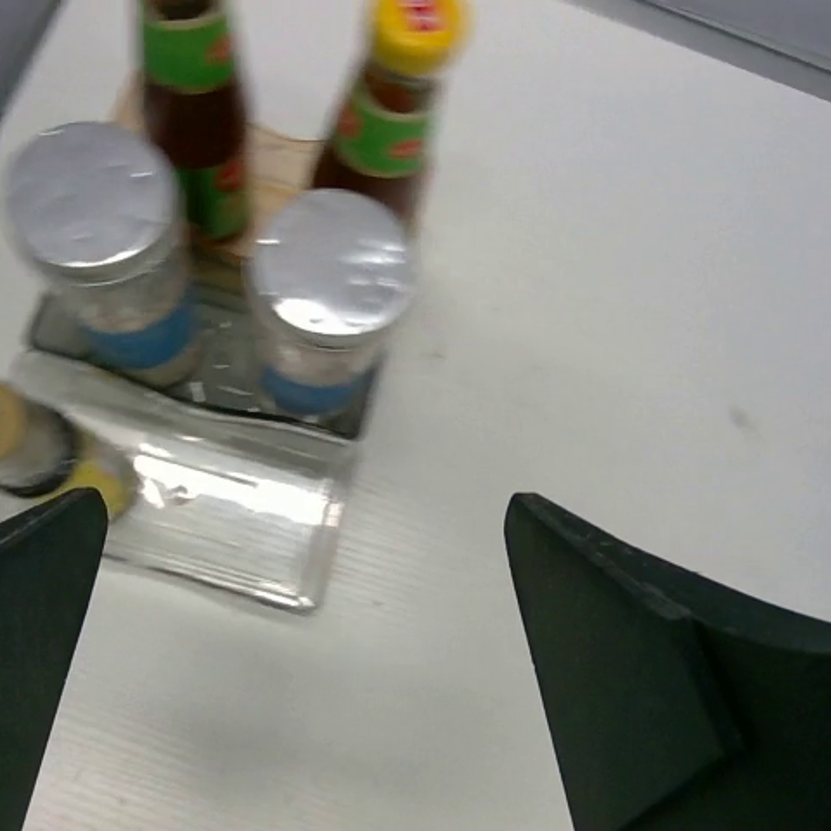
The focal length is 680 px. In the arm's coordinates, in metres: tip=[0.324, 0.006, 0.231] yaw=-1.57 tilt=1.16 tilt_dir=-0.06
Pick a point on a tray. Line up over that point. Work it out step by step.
Tray: at (239, 502)
Going straight down, the gripper lands at: (264, 570)
Error right in the image ≈ -0.015 m
Error up in the image ≈ 0.036 m
Image right, in the arm's axes = (cos(yaw), sin(yaw)) = (cos(-1.57), sin(-1.57)) = (0.001, -1.000)
Image up, in the arm's axes = (-sin(yaw), cos(yaw)) = (1.000, 0.001)
Move = error right × image right + error up × image up = -0.015 × (0.001, -1.000) + 0.036 × (1.000, 0.001) = (0.036, 0.015) m
Goal = tip + move = (0.324, 0.006) + (0.036, 0.015) = (0.360, 0.021) m
Length of the move = √(0.036² + 0.015²) = 0.039 m
Lined up before moving (within 0.02 m)? 0.039 ≥ 0.02, so no
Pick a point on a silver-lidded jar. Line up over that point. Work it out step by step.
Silver-lidded jar: at (92, 194)
Going straight down, the gripper lands at: (264, 570)
Error right in the image ≈ -0.069 m
Error up in the image ≈ 0.115 m
Image right, in the arm's axes = (cos(yaw), sin(yaw)) = (cos(-1.57), sin(-1.57)) = (0.001, -1.000)
Image up, in the arm's axes = (-sin(yaw), cos(yaw)) = (1.000, 0.001)
Move = error right × image right + error up × image up = -0.069 × (0.001, -1.000) + 0.115 × (1.000, 0.001) = (0.115, 0.069) m
Goal = tip + move = (0.324, 0.006) + (0.115, 0.069) = (0.439, 0.075) m
Length of the move = √(0.115² + 0.069²) = 0.134 m
Lined up before moving (within 0.02 m)? 0.134 ≥ 0.02, so no
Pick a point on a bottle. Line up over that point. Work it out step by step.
Bottle: at (193, 90)
Going straight down, the gripper lands at: (264, 570)
Error right in the image ≈ -0.040 m
Error up in the image ≈ 0.181 m
Image right, in the arm's axes = (cos(yaw), sin(yaw)) = (cos(-1.57), sin(-1.57)) = (0.001, -1.000)
Image up, in the arm's axes = (-sin(yaw), cos(yaw)) = (1.000, 0.001)
Move = error right × image right + error up × image up = -0.040 × (0.001, -1.000) + 0.181 × (1.000, 0.001) = (0.181, 0.040) m
Goal = tip + move = (0.324, 0.006) + (0.181, 0.040) = (0.505, 0.046) m
Length of the move = √(0.181² + 0.040²) = 0.185 m
Lined up before moving (within 0.02 m)? 0.185 ≥ 0.02, so no
